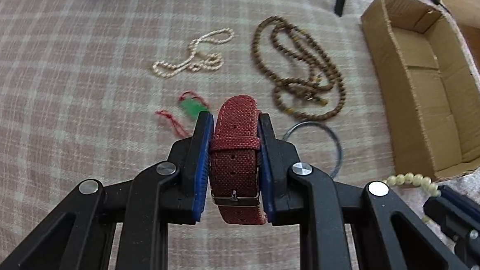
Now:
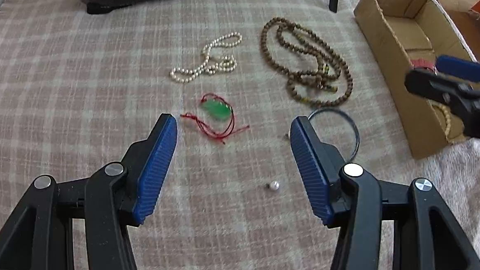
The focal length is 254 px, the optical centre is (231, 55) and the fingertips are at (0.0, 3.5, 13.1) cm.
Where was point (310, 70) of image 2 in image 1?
[301, 78]
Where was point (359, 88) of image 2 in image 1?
[351, 103]
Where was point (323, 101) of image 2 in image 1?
[309, 114]
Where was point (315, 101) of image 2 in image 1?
[300, 113]
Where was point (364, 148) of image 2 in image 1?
[345, 170]
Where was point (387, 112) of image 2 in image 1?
[378, 133]
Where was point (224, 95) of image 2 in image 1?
[205, 95]
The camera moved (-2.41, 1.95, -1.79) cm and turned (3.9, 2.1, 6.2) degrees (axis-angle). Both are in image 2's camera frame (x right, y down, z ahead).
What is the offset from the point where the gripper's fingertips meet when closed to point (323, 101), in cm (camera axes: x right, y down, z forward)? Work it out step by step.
Match in image 1: (309, 114)
Lens distortion: small
Without the rotation = (309, 114) rotated by (-3.9, -2.1, -6.2) degrees = (307, 123)
Shift in y = 123 - 101 = 22 px
Pixels from centre = 123 - 55 = 68 px
Depth = (focal length * move down - pixels from centre * move ahead) / shift = (254 * 1.95 - 68 * (-1.79)) / 22 = (495.3 - (-121.72)) / 22 = 617.02 / 22 = 28.0 cm
Right of the camera: about 10.7 cm
Down from the camera: about 5.4 cm
From the fingertips = (right, down, depth) - fingertips = (10.7, 5.4, 28.0) - (0.0, 3.5, 13.1) = (10.7, 1.9, 14.9) cm
Between the fingers? no
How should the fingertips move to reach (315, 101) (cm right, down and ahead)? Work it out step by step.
Match in image 1: (300, 113)
Lens distortion: small
Without the rotation = (300, 113) rotated by (-3.9, -2.1, -6.2) degrees = (298, 123)
Shift in y = 123 - 101 = 22 px
Pixels from centre = 123 - 55 = 68 px
Depth = (focal length * move down - pixels from centre * move ahead) / shift = (254 * 1.95 - 68 * (-1.79)) / 22 = (495.3 - (-121.72)) / 22 = 617.02 / 22 = 28.0 cm
Right of the camera: about 9.7 cm
Down from the camera: about 5.3 cm
From the fingertips = (right, down, depth) - fingertips = (9.7, 5.3, 28.0) - (0.0, 3.5, 13.1) = (9.7, 1.8, 14.9) cm
Between the fingers? no
